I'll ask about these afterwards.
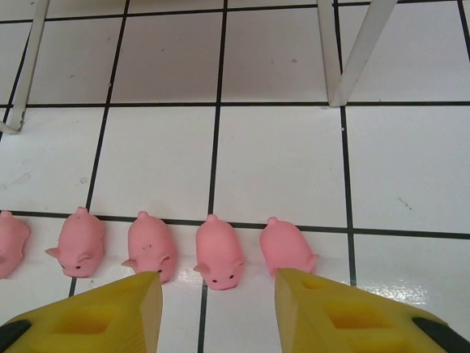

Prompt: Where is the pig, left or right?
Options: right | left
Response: left

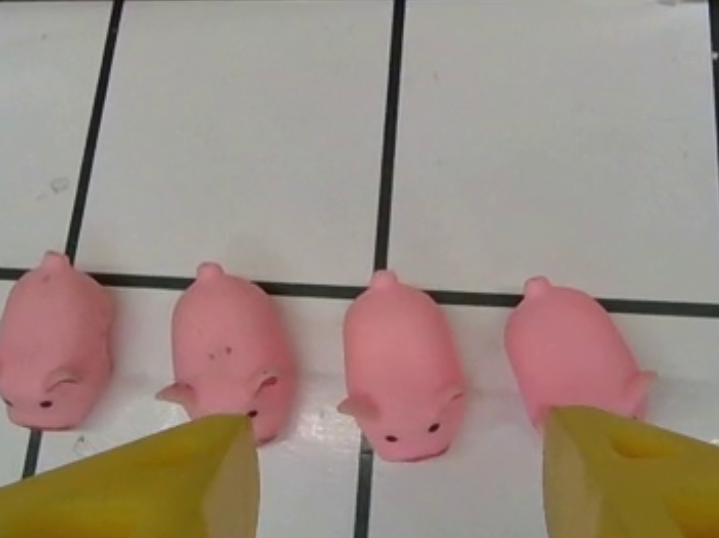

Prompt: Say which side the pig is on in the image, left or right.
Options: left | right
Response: left

